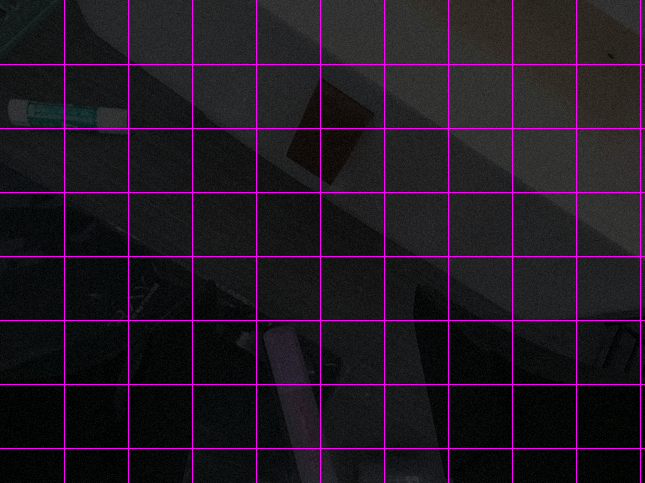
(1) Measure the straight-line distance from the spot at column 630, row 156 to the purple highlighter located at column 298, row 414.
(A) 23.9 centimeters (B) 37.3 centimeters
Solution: A
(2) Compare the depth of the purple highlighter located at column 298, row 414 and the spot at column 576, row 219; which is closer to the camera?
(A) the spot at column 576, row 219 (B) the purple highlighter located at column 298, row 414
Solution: A
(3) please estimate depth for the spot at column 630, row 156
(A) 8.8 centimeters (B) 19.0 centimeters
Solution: B
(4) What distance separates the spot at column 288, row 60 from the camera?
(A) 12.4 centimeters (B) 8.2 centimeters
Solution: A
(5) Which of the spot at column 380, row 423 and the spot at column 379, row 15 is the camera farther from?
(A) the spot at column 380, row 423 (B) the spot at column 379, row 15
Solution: A
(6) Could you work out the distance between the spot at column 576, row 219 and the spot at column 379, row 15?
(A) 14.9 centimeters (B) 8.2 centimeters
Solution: A
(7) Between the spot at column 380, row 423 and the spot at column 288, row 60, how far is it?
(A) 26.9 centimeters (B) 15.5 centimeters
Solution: A
